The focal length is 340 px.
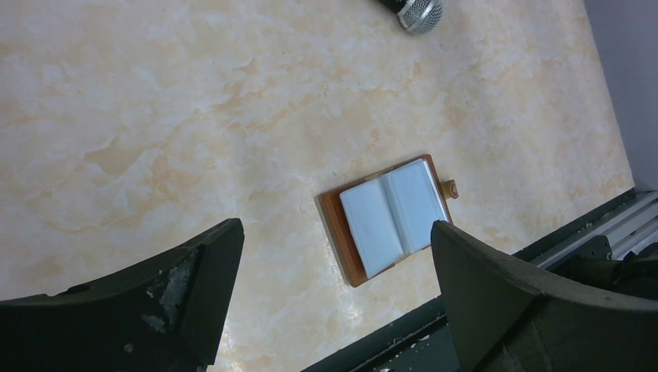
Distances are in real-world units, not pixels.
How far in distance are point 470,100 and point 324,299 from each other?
328 mm

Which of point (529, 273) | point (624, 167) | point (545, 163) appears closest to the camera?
point (529, 273)

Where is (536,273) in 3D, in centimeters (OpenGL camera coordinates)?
(5.2, -2.3, -8.6)

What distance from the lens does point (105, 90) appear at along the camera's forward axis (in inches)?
11.15

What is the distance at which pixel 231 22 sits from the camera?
334mm

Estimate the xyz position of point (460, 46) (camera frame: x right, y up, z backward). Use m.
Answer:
(0.175, 0.194, -0.464)

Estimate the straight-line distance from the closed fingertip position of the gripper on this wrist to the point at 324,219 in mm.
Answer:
206

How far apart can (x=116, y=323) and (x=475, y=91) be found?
49.3 cm

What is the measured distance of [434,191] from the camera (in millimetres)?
406

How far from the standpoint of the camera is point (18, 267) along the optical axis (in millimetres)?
249

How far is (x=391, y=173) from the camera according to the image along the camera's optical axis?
1.257ft

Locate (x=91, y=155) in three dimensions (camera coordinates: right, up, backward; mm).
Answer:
(-201, 25, -274)

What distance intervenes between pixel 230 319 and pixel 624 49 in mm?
795

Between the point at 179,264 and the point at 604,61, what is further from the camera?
the point at 604,61

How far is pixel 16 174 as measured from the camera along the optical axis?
0.831 feet

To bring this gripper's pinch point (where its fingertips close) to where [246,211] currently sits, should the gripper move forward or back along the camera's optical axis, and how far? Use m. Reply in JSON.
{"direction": "forward", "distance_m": 0.172}

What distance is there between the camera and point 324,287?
34.6 cm

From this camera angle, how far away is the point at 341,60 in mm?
382

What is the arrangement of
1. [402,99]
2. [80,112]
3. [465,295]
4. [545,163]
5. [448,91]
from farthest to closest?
[545,163]
[448,91]
[402,99]
[80,112]
[465,295]

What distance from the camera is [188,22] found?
31.7cm

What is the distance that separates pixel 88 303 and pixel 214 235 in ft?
0.20

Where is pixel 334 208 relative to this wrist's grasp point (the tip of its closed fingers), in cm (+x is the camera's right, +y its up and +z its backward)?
(0.0, -0.4, -19.6)

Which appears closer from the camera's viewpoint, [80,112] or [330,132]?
[80,112]

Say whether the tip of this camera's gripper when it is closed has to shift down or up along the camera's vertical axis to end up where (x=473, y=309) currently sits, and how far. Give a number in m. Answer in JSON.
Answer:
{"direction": "down", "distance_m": 0.018}

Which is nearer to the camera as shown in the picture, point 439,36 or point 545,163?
point 439,36

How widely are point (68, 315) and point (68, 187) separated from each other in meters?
0.27

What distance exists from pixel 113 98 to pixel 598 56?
765mm
